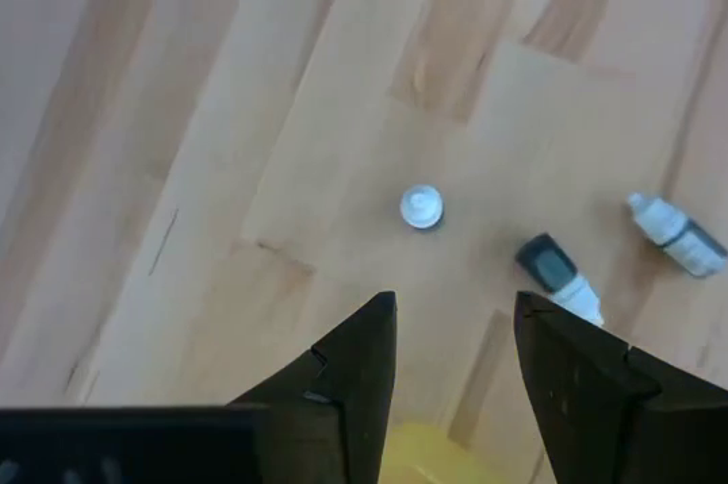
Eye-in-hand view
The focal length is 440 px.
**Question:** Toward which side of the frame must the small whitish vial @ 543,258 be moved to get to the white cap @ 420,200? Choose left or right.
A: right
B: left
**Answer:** B

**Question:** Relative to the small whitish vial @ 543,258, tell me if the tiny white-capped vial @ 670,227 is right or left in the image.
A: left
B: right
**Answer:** B

